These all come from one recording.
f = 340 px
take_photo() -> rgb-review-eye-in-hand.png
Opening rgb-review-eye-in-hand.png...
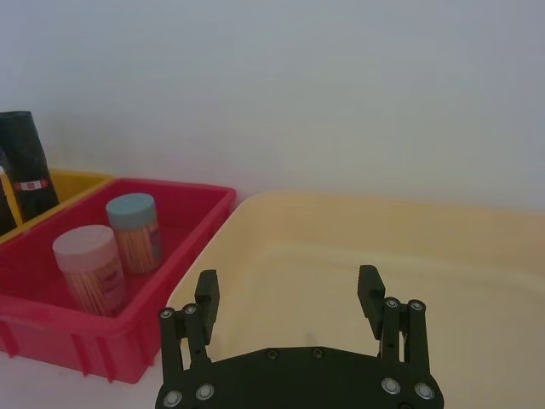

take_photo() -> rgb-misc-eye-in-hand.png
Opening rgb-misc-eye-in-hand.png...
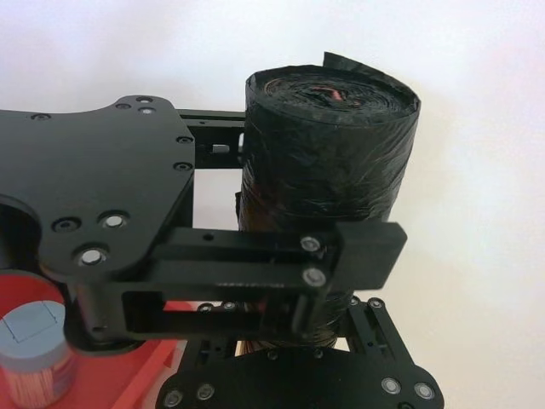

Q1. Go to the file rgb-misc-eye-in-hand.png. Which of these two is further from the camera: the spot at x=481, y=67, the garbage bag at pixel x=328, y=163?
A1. Farther: the spot at x=481, y=67

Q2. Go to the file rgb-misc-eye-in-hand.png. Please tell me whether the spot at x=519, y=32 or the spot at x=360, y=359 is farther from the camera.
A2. The spot at x=519, y=32, by depth.

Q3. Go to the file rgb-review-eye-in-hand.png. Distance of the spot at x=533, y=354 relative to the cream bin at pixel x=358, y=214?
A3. 19.4 centimetres or so.

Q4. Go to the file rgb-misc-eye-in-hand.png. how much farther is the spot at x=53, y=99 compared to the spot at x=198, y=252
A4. Roughly 20.3 centimetres farther from the camera.

